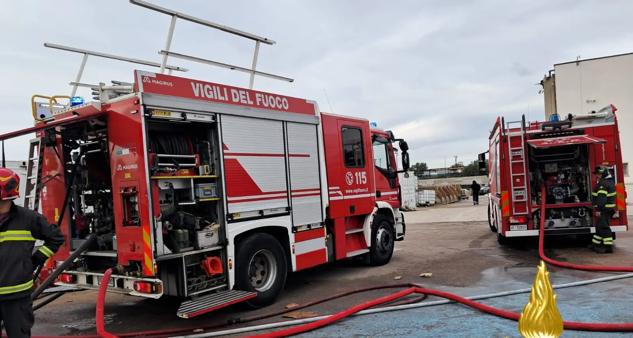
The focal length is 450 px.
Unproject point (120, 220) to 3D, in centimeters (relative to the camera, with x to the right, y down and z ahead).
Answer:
(-217, 57, 504)

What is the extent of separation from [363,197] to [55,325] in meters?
5.07

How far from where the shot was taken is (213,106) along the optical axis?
5.60m

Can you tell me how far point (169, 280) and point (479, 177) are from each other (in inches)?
2545

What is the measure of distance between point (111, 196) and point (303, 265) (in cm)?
283

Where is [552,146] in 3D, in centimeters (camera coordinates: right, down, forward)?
(460, -43, 886)

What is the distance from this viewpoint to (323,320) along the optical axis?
492 cm

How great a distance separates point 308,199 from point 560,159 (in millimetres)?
5870

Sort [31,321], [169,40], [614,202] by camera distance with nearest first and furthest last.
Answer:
[31,321]
[169,40]
[614,202]

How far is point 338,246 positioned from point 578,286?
11.6 ft

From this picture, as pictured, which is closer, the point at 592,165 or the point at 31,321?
the point at 31,321

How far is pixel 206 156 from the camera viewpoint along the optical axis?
5.68 m

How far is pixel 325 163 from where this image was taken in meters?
7.45

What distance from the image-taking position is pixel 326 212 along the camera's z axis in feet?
24.3

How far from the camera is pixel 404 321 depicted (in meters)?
5.11

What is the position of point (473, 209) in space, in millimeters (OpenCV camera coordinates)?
(8340, 2166, 24188)

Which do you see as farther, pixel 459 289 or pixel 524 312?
pixel 459 289

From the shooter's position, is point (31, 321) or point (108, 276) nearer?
point (31, 321)

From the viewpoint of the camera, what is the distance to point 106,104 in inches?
205

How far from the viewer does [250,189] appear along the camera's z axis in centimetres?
596

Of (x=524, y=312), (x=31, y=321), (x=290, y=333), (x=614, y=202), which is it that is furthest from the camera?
(x=614, y=202)

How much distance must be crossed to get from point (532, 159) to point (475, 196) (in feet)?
66.0

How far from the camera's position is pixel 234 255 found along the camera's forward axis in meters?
5.68
